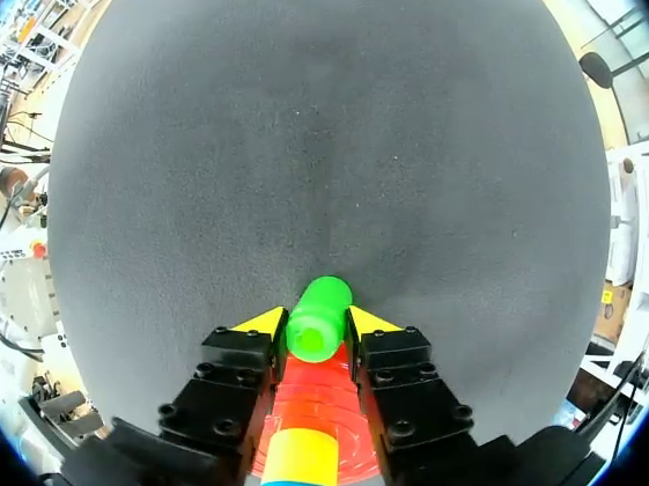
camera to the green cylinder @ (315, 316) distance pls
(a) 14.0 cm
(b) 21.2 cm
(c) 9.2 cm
c
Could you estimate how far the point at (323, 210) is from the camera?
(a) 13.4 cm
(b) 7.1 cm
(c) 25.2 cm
a
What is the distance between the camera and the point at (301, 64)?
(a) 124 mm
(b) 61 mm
a
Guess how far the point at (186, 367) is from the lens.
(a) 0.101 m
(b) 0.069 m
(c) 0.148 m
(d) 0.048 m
c
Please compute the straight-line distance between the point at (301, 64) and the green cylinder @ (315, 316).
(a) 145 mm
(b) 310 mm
a
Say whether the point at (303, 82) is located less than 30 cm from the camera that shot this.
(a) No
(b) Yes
b
